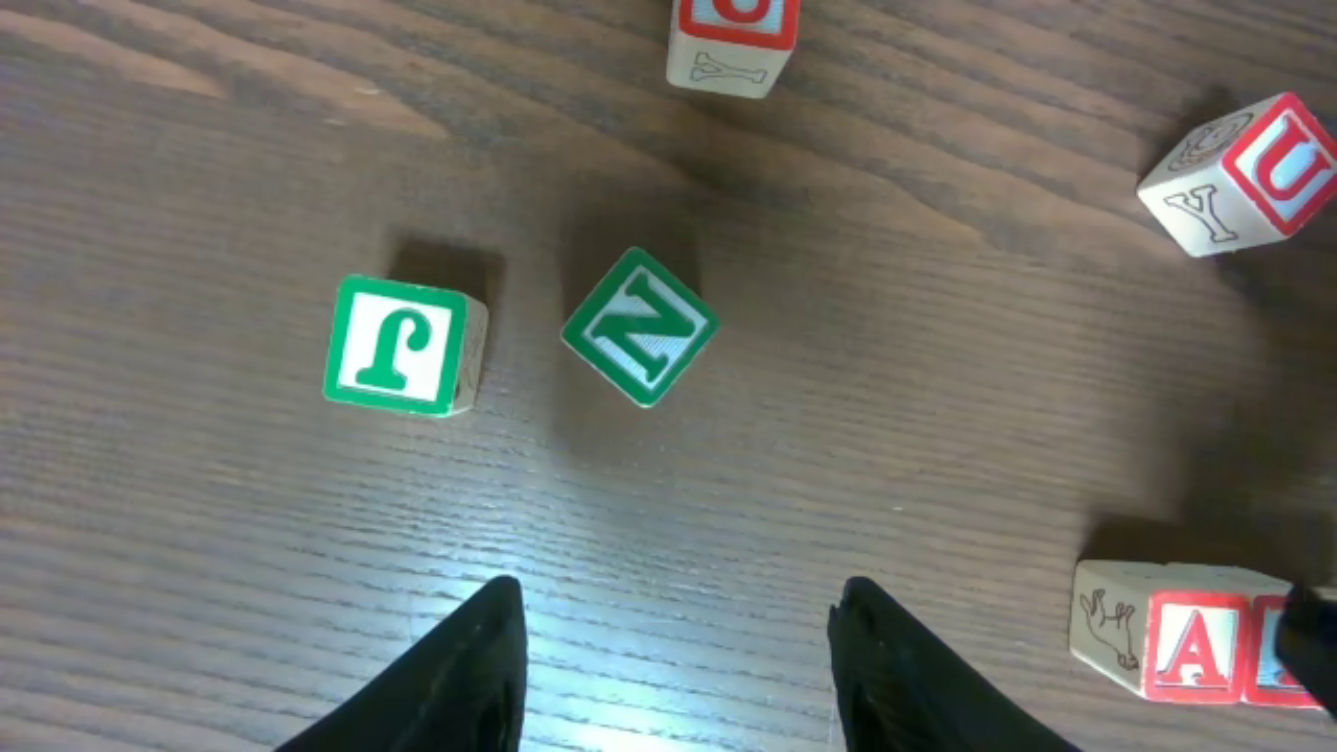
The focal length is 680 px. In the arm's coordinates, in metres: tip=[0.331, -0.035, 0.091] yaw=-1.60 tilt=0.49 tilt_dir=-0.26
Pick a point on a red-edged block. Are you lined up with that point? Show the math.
Red-edged block: at (1200, 619)
Where the gripper would land: (627, 501)
Gap right in the image: about 0.153 m
Gap up in the image: about -0.029 m
Image right, in the arm's axes = (cos(yaw), sin(yaw)) = (cos(-1.60), sin(-1.60)) = (-0.029, -1.000)
Image up, in the arm's axes = (-sin(yaw), cos(yaw)) = (1.000, -0.029)
Move = gap right * image right + gap up * image up = 0.153 * (-0.029, -1.000) + (-0.029) * (1.000, -0.029) = (-0.033, -0.152) m
New position = tip + move = (0.331, -0.035) + (-0.033, -0.152) = (0.298, -0.187) m
Distance to move = sqrt((-0.033)^2 + (-0.152)^2) = 0.156 m
Lined up (within 0.02 m)? 0.156 >= 0.02, so no
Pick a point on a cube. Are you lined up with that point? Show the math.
Cube: at (642, 324)
Where the gripper would land: (627, 501)
Gap right in the image: about 0.001 m
Gap up in the image: about 0.047 m
Image right, in the arm's axes = (cos(yaw), sin(yaw)) = (cos(-1.60), sin(-1.60)) = (-0.029, -1.000)
Image up, in the arm's axes = (-sin(yaw), cos(yaw)) = (1.000, -0.029)
Move = gap right * image right + gap up * image up = 0.001 * (-0.029, -1.000) + 0.047 * (1.000, -0.029) = (0.047, -0.002) m
New position = tip + move = (0.331, -0.035) + (0.047, -0.002) = (0.378, -0.037) m
Distance to move = sqrt(0.047^2 + (-0.002)^2) = 0.047 m
Lined up (within 0.02 m)? 0.047 >= 0.02, so no
